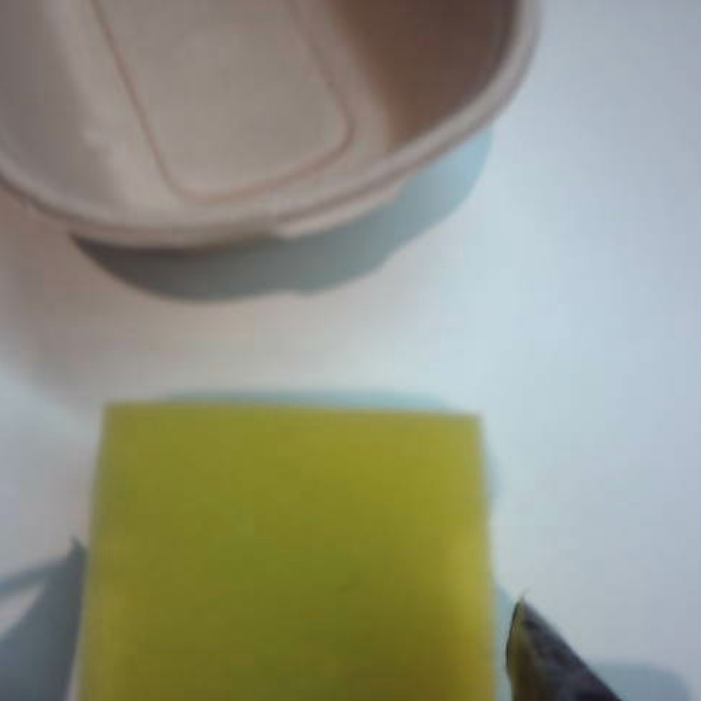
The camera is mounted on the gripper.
- How far ahead of the fingertips, along the gripper's axis, is the yellow cleaning sponge, in mm? Reply in plain English.
- The remaining forward travel before the fingers are even with the yellow cleaning sponge is 18 millimetres.
- Lateral shift needed to align the end effector with the yellow cleaning sponge, in mm? Reply in plain English.
- For the fingers to line up with the yellow cleaning sponge, the hand should shift 5 millimetres right.
